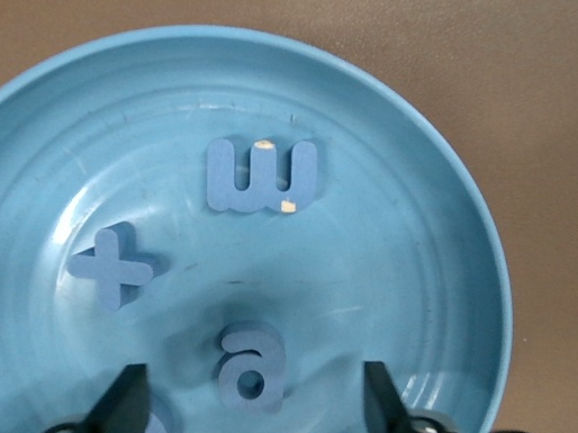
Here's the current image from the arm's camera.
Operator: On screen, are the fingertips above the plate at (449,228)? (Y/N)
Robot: N
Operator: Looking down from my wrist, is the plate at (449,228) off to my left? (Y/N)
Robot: N
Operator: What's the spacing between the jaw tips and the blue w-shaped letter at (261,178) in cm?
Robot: ~7.6 centimetres
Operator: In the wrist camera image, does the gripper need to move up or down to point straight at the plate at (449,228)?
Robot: up
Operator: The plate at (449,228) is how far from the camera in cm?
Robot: ~14.6 centimetres
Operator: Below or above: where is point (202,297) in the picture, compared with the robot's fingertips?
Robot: above
